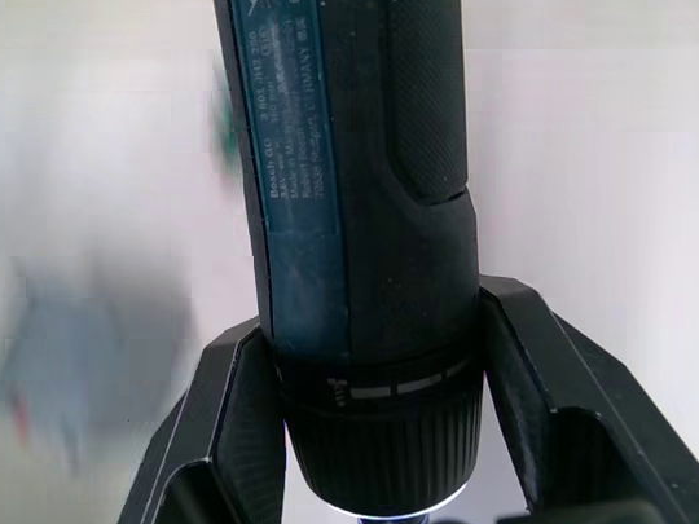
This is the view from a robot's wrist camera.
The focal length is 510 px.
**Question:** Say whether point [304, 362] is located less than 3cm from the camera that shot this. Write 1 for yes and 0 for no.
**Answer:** 0

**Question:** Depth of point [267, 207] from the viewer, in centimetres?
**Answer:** Close to 7.1cm.

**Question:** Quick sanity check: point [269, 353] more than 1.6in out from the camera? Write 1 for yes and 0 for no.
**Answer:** 1

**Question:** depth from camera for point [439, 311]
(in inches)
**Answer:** Somewhere near 2.9in.

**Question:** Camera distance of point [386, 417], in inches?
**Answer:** Maybe 3.0in.

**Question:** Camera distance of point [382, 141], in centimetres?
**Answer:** I'd say 6.4cm.

